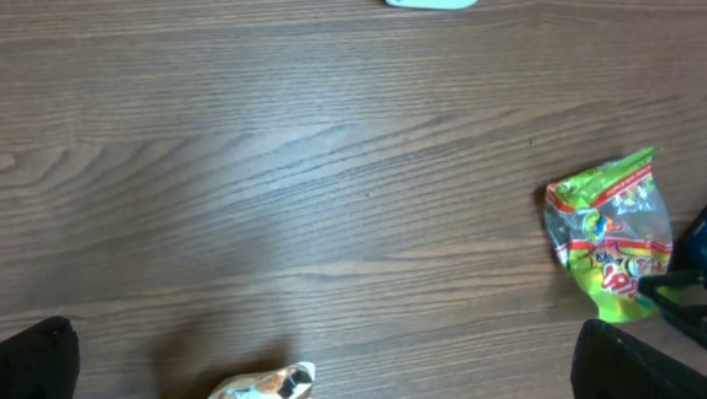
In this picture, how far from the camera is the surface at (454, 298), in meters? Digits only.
0.448
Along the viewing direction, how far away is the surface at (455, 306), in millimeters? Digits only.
448
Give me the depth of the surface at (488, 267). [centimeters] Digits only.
45.8
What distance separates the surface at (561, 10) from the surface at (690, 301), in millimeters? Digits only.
292
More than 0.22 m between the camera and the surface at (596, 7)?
yes
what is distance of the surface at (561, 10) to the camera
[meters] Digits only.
0.480
